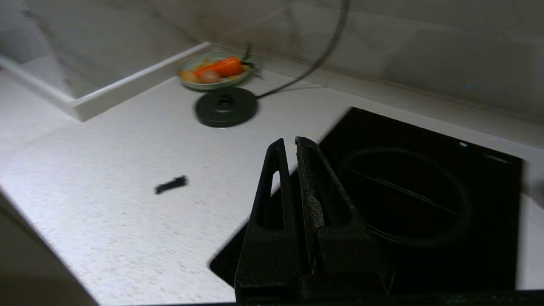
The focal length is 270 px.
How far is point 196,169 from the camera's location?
454 mm

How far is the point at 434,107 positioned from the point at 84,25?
710mm

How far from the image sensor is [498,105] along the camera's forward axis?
20.37 inches

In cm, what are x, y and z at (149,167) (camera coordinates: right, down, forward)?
(-20.8, 2.2, 46.4)

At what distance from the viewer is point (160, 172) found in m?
0.45

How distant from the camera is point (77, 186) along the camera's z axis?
0.44 meters

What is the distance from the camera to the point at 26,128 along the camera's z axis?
22.22 inches

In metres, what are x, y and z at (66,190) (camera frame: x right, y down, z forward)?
(-0.327, 0.057, 0.433)

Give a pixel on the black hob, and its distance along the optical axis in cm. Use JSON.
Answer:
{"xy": [425, 204], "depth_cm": 38.3}

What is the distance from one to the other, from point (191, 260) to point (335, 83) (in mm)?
484

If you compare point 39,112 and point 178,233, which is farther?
point 39,112

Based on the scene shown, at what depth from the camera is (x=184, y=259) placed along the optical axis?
13.33 inches

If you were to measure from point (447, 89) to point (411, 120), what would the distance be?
0.11m

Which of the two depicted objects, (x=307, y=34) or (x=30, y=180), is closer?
(x=30, y=180)

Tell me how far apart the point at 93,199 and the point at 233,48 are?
20.40 inches

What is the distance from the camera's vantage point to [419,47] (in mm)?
520

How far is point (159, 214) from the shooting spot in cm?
39.0

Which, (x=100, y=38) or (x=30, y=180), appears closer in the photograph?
(x=30, y=180)
